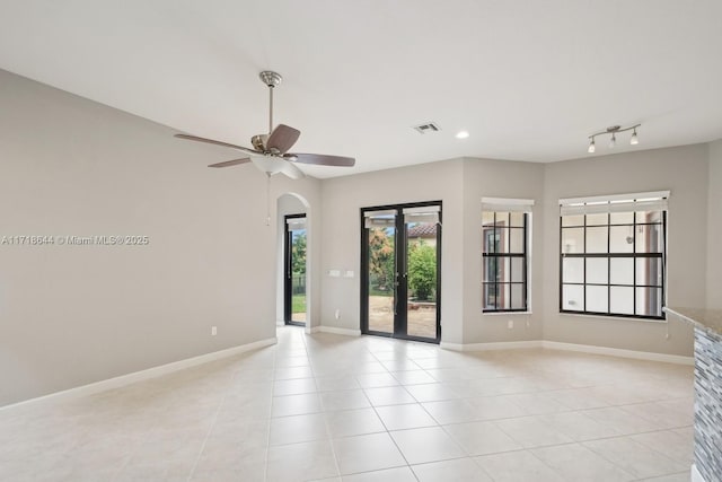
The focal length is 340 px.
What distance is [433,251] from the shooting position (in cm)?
542

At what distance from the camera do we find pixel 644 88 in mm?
2926

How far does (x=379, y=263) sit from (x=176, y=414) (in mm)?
3640

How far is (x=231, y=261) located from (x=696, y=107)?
18.0 feet

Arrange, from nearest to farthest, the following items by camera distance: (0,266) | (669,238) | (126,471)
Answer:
1. (126,471)
2. (0,266)
3. (669,238)

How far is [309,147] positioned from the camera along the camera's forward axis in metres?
4.50

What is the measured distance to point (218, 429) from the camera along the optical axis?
267 cm

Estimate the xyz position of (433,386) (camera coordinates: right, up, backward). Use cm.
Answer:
(77, -154, -357)

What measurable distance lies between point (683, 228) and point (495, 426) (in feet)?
12.9

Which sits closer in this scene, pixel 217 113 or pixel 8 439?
pixel 8 439

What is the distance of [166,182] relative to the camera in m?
3.97

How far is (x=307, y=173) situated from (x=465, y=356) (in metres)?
3.85

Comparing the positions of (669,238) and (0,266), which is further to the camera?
(669,238)

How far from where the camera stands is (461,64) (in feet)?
8.52

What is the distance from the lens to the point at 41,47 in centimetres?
248

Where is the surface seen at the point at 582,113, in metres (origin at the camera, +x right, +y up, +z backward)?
(2.27, 1.30, -3.45)

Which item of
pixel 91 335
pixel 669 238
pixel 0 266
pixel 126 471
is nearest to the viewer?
pixel 126 471

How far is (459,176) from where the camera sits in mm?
5016

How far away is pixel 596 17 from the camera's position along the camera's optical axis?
206cm

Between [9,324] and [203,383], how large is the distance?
67.0 inches

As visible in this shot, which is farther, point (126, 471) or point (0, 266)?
point (0, 266)

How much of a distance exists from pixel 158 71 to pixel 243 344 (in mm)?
3540

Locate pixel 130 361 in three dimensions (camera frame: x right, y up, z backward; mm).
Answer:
(-2468, -1291, -3611)
